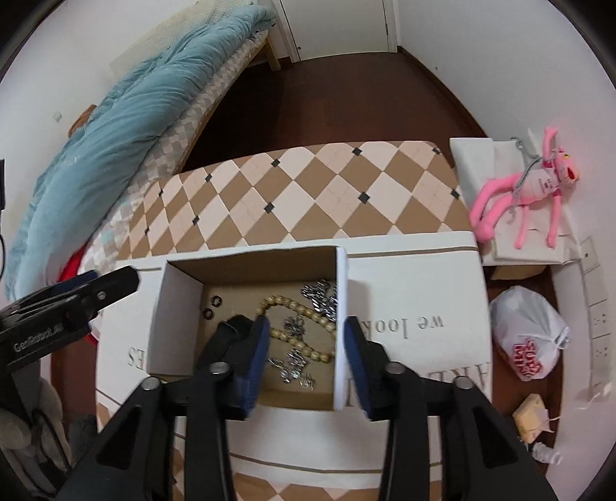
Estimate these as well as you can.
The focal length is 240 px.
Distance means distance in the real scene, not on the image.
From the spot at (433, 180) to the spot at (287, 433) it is 33.7 cm.
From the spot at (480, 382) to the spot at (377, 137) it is 103.6 cm.
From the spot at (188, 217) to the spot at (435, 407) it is 37.3 cm.
